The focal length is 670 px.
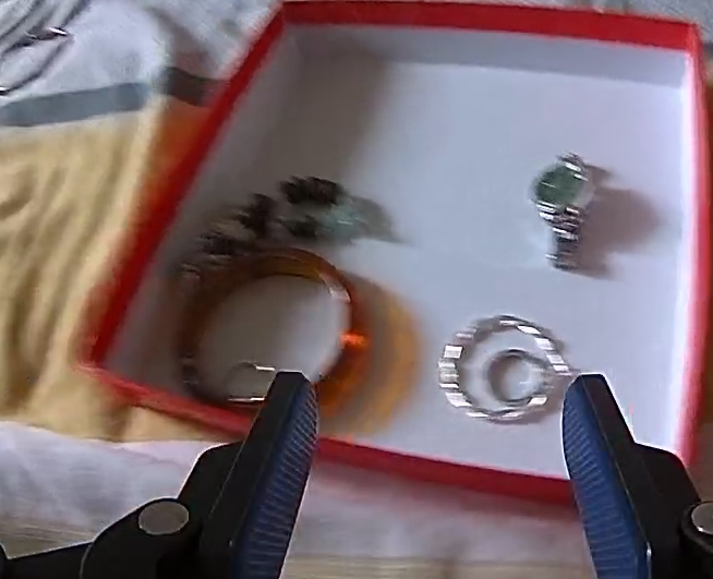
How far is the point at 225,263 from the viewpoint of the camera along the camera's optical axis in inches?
10.67

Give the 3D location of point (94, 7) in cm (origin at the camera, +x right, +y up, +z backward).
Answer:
(-19.3, 19.4, -42.6)

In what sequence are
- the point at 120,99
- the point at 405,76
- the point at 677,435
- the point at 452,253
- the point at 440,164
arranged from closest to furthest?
the point at 677,435, the point at 452,253, the point at 440,164, the point at 405,76, the point at 120,99

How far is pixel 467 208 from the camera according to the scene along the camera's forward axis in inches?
10.71

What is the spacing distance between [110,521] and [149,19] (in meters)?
0.30

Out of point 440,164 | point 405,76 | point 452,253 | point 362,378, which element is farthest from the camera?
point 405,76

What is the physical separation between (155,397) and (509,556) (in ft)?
0.42

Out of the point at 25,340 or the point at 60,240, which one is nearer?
the point at 25,340

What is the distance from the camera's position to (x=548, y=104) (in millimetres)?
291

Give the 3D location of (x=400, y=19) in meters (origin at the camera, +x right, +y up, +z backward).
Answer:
(0.019, 0.129, -0.303)

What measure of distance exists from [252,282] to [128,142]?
120 mm

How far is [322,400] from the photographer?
24.0 cm

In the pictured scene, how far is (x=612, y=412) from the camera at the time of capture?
101mm

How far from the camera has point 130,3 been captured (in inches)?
16.12

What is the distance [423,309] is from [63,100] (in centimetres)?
26.0

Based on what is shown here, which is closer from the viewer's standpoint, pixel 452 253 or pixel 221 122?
pixel 452 253

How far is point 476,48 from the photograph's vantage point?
303 millimetres

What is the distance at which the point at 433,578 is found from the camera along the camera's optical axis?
0.19 m

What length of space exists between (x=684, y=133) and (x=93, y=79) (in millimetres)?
328

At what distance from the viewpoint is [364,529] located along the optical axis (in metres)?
0.20

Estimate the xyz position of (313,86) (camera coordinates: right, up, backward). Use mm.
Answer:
(-23, 101, -328)

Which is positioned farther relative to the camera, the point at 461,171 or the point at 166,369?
the point at 461,171

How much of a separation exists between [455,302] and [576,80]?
130 mm
